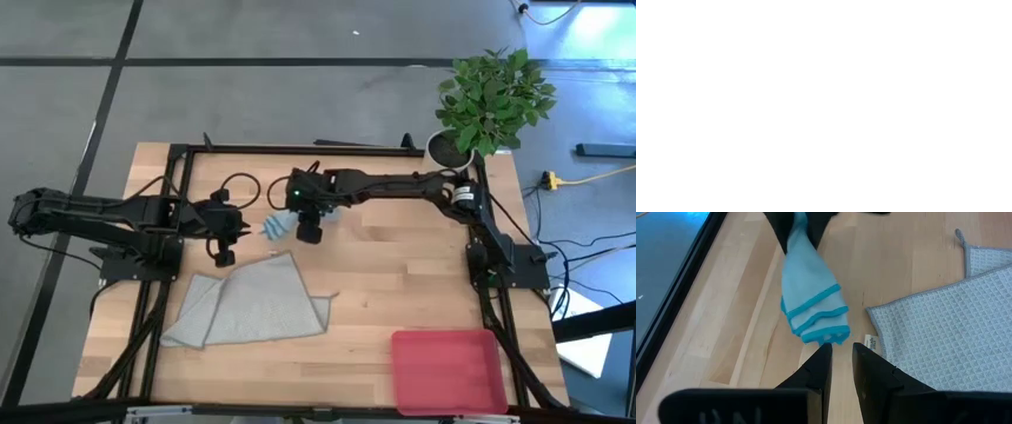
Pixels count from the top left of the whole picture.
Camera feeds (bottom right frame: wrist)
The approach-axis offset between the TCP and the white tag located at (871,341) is 0.125 m.
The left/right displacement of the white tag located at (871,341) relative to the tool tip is 0.048 m right.
